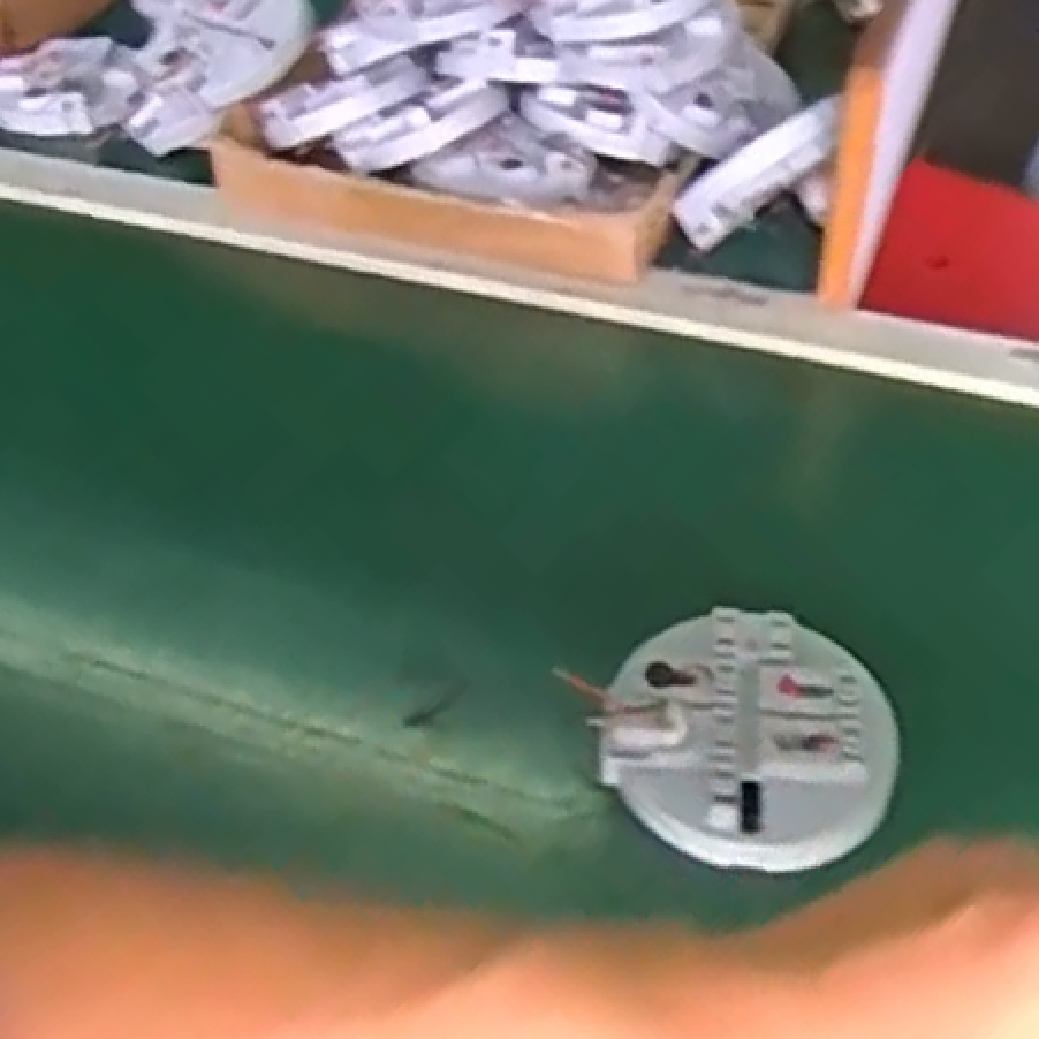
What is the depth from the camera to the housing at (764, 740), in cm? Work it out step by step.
Opposite edges: (595, 740), (900, 740)
Physical size across the view ≈ 11.3 cm
Apparent size = 900 − 595 = 305 px
Focal length ≈ 1430 px
Distance from the camera = focal length × physical size ÷ apparent size = 1430 × 11.3 ÷ 305 = 53.0 cm
